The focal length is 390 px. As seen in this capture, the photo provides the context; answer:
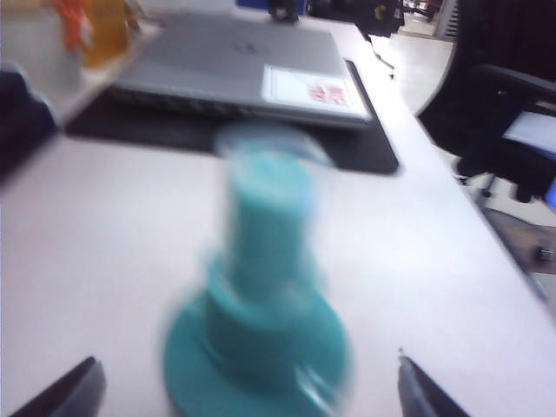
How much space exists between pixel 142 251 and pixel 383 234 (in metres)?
0.144

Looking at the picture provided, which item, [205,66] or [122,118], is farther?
[205,66]

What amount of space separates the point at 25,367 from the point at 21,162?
0.156 meters

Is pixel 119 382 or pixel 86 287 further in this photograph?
pixel 86 287

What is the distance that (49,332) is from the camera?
16.7 cm

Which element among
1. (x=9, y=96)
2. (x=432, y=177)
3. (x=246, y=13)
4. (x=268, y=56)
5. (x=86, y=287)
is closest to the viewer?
(x=86, y=287)

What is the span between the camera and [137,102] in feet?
1.095

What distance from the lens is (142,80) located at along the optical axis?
1.107 feet

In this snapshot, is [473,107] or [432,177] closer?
[432,177]

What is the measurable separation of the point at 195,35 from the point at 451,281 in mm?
406

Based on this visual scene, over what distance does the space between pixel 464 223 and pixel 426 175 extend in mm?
61

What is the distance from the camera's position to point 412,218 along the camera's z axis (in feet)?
0.881

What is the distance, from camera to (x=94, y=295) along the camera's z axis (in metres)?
0.185

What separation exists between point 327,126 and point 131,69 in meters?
0.181

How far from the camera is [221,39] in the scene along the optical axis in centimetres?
47.4

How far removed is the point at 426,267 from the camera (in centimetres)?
23.1

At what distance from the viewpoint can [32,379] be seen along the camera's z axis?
0.494 feet

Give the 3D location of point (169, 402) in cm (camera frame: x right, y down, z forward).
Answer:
(-4.4, 7.3, 15.1)

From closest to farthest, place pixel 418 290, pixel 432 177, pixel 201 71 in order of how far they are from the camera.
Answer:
1. pixel 418 290
2. pixel 432 177
3. pixel 201 71

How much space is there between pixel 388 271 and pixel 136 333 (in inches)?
5.29

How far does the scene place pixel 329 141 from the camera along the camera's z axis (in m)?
0.341

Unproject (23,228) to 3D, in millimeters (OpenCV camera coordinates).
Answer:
(-141, 10, 214)

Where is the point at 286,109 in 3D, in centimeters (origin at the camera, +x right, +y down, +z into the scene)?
(0.1, -8.6, 34.1)
